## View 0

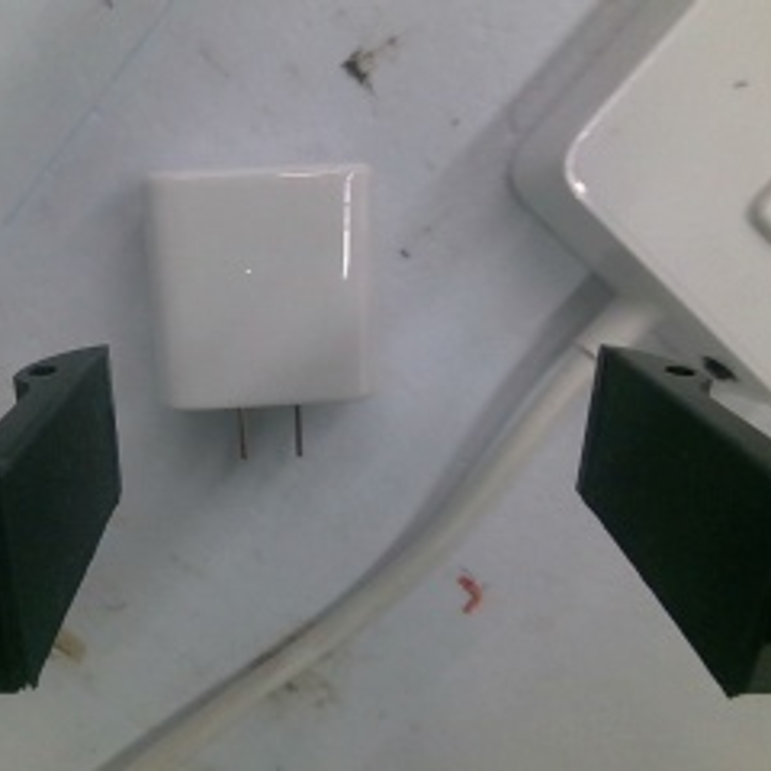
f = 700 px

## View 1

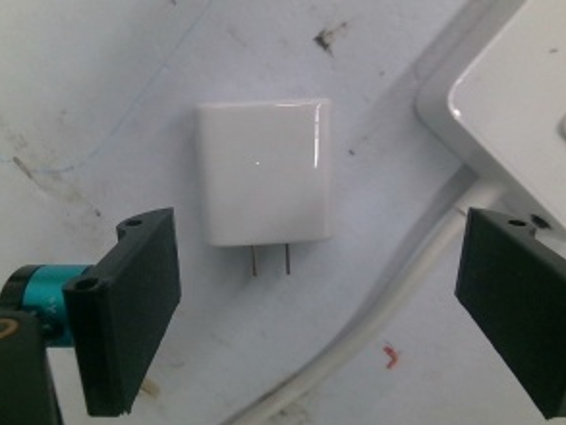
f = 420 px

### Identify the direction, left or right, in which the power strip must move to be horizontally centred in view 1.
left

